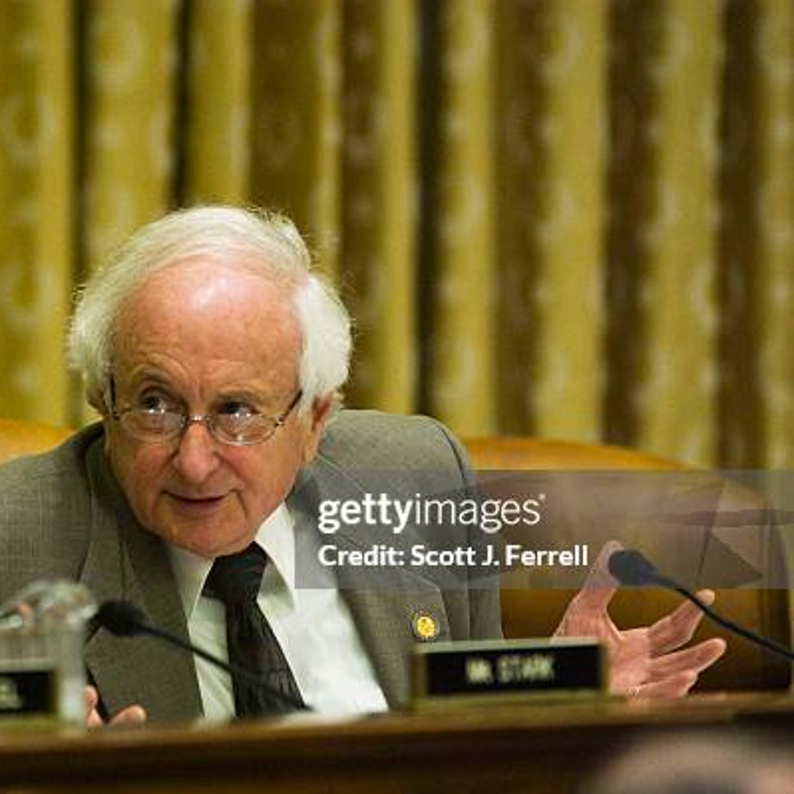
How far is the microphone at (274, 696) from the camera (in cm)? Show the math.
Opposite edges: (96, 607), (310, 710)
Real size parallel to the image plane ≈ 15.0 cm
Apparent size = √((310 − 96)² + (710 − 607)²) = 237 px
Focal length ≈ 8030 px
Depth = focal length × real size / apparent size = 8030 × 15.0 / 237 = 508.2 cm
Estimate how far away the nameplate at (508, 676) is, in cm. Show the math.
Opposite edges: (410, 676), (607, 669)
Real size parallel to the image plane ≈ 12.4 cm
Apparent size = √((607 − 410)² + (676 − 669)²) = 197 px
Depth = focal length × real size / apparent size = 8030 × 12.4 / 197 = 505.4 cm
